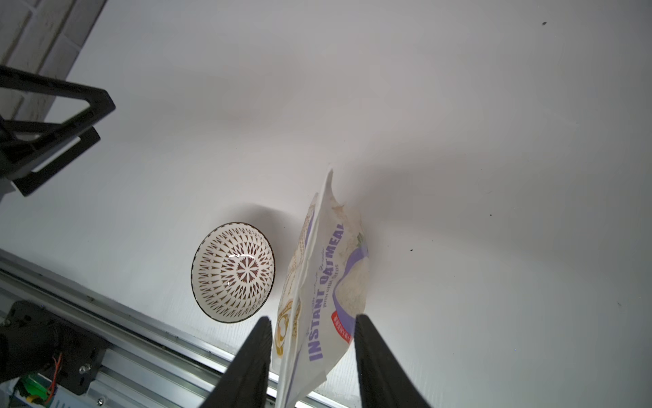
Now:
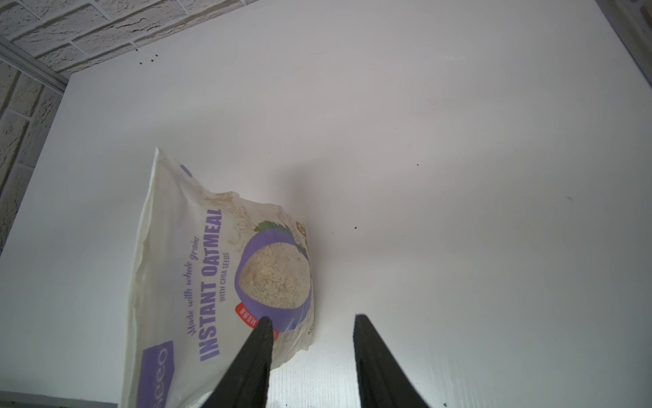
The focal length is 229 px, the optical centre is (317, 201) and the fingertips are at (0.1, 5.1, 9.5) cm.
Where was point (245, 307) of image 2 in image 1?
[337, 315]
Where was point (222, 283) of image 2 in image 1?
[327, 291]
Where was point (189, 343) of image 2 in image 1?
[305, 344]
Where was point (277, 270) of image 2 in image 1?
[359, 283]
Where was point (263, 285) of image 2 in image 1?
[347, 294]
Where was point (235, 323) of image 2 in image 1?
[330, 328]
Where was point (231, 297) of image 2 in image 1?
[330, 304]
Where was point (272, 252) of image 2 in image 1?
[360, 267]
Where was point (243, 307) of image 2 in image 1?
[336, 315]
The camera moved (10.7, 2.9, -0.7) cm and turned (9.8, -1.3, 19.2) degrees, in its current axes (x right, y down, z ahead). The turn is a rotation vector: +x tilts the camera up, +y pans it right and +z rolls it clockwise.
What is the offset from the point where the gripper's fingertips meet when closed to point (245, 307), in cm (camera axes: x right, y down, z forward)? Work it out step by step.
In image 1: (337, 315)
Lens distortion: small
Without the rotation = (337, 315) rotated by (-9.8, 1.3, -19.2) degrees = (392, 353)
Shift in x = 392 - 245 = 147 px
Pixels from centre = 392 - 317 = 75 px
Depth = (focal length * move right - pixels from centre * move ahead) / shift = (229 * 10.7 - 75 * (-0.7)) / 147 = (2450.3 - (-52.5)) / 147 = 2502.8 / 147 = 17.0 cm
Right of the camera ~ -5.4 cm
Down from the camera ~ 7.3 cm
From the fingertips = (right, down, depth) - fingertips = (-5.4, 7.3, 17.0) - (0.1, 5.1, 9.5) = (-5.5, 2.2, 7.5) cm
Would closing now pinch that exact spot? no
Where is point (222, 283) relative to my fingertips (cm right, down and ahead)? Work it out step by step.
In image 1: (327, 291)
Lens distortion: small
Without the rotation = (327, 291) rotated by (-9.8, 1.3, -19.2) degrees = (372, 329)
Shift in x = 372 - 222 = 150 px
Pixels from centre = 372 - 317 = 55 px
Depth = (focal length * move right - pixels from centre * move ahead) / shift = (229 * 10.7 - 55 * (-0.7)) / 150 = (2450.3 - (-38.5)) / 150 = 2488.8 / 150 = 16.6 cm
Right of the camera ~ -6.9 cm
Down from the camera ~ 5.5 cm
From the fingertips = (right, down, depth) - fingertips = (-6.9, 5.5, 16.6) - (0.1, 5.1, 9.5) = (-7.0, 0.4, 7.1) cm
Would closing now pinch that exact spot? no
